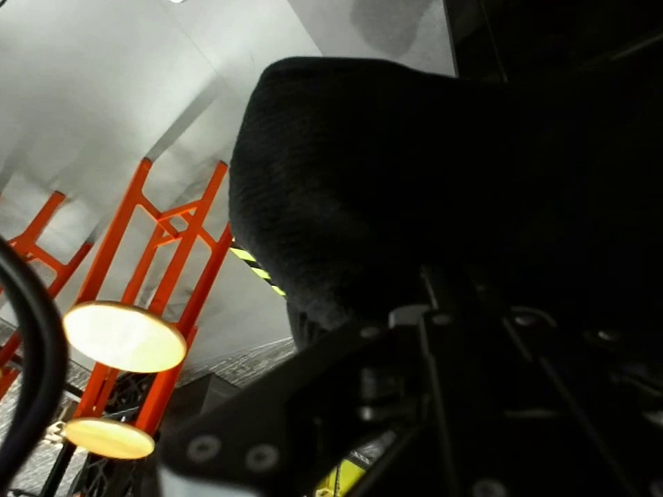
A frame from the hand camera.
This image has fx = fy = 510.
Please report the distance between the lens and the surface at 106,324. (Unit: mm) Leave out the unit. 1439
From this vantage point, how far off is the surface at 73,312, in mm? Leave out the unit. 1420
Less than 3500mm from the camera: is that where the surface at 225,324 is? Yes
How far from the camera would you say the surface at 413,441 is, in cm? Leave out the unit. 8.8
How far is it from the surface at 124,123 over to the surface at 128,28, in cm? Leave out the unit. 34.9
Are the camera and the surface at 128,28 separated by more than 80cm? Yes
